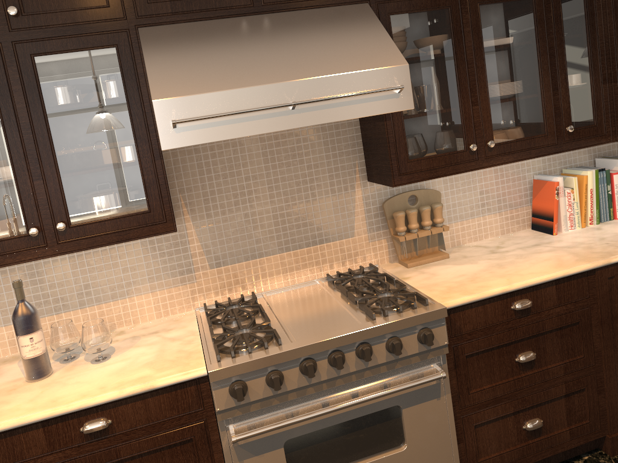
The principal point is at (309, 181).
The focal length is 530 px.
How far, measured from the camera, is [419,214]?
2.64 m

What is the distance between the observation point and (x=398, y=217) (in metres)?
2.54

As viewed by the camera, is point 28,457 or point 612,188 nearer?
point 28,457

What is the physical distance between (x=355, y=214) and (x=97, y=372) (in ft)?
4.32

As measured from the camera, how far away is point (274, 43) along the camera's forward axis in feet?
6.54

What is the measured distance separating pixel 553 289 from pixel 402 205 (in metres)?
0.75

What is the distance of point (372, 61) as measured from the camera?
6.46 feet

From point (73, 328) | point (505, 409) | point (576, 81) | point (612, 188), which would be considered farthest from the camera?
point (612, 188)

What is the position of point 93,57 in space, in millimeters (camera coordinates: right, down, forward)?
(-793, -456, 1963)

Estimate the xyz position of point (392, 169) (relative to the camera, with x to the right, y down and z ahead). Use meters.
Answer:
(0.36, -0.05, 2.32)

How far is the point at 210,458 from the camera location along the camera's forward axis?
1.90 metres

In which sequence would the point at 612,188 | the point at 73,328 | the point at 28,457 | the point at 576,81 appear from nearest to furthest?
the point at 28,457, the point at 73,328, the point at 576,81, the point at 612,188

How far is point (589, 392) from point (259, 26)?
2.10 m

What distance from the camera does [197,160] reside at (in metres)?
2.38

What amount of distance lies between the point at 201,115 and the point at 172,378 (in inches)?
35.6

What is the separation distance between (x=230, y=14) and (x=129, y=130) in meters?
0.59

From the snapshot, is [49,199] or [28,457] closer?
[28,457]

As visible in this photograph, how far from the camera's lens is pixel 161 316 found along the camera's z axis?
2403 mm

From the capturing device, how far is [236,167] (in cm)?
243

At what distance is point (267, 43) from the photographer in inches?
78.3

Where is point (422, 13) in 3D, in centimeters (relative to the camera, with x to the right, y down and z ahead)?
(49, -72, 230)

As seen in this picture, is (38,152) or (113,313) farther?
(113,313)

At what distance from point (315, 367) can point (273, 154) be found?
1.00 m
